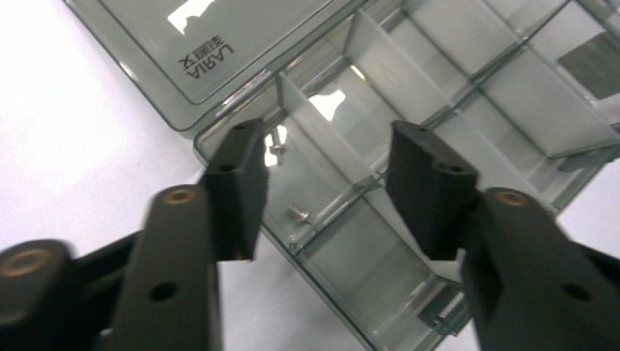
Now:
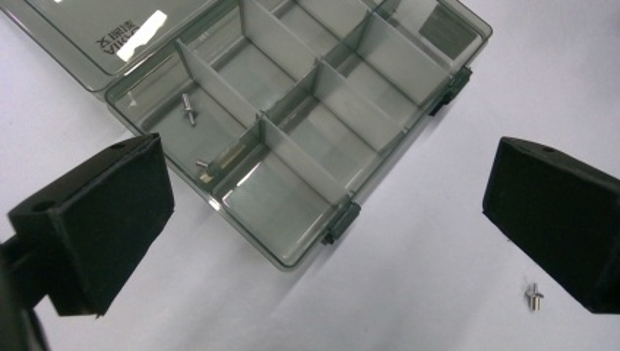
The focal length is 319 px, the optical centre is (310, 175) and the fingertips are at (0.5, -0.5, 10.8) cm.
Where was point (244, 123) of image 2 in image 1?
[342, 169]
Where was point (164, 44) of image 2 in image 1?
[265, 78]
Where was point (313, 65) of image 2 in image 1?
[439, 111]
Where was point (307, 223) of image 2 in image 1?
[403, 292]
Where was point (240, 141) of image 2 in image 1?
[342, 196]
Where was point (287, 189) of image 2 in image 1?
[382, 247]
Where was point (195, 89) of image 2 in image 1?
[283, 119]
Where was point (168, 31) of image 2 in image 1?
[264, 54]
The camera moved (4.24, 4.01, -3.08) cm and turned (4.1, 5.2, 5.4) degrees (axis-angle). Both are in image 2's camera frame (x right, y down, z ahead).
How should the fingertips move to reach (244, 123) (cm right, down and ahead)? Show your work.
Match in image 1: (342, 169)
Lens distortion: small
Without the rotation = (342, 169) rotated by (-4.1, -5.2, -5.4) degrees = (313, 190)
Parallax in x = 313 − 244 = 69 px
Pixels from centre = 313 − 310 = 3 px
Depth = (focal length × move right − pixels from centre × move ahead) / parallax = (319 × 4.24 − 3 × (-3.08)) / 69 = (1352.56 − (-9.24)) / 69 = 1361.8 / 69 = 19.7 cm
Right of the camera = (x − centre x) × depth / focal length = (244 − 310) × 19.7 / 319 = -4.1 cm
Down from the camera = (y − centre y) × depth / focal length = (123 − 175) × 19.7 / 319 = -3.2 cm
Offset = (right, down, depth) − fingertips = (-4.1, -3.2, 19.7) − (0.5, -0.5, 10.8) = (-4.6, -2.7, 8.9) cm
Between the fingers? no
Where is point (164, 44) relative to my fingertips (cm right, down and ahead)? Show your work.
Match in image 1: (265, 78)
Lens distortion: small
Without the rotation = (265, 78) rotated by (-4.1, -5.2, -5.4) degrees = (228, 107)
Parallax in x = 228 − 164 = 64 px
Pixels from centre = 228 − 310 = -82 px
Depth = (focal length × move right − pixels from centre × move ahead) / parallax = (319 × 4.24 − (-82) × (-3.08)) / 64 = (1352.56 − 252.56) / 64 = 1100 / 64 = 17.2 cm
Right of the camera = (x − centre x) × depth / focal length = (164 − 310) × 17.2 / 319 = -7.9 cm
Down from the camera = (y − centre y) × depth / focal length = (44 − 175) × 17.2 / 319 = -7.1 cm
Offset = (right, down, depth) − fingertips = (-7.9, -7.1, 17.2) − (0.5, -0.5, 10.8) = (-8.4, -6.6, 6.4) cm
Between the fingers? no
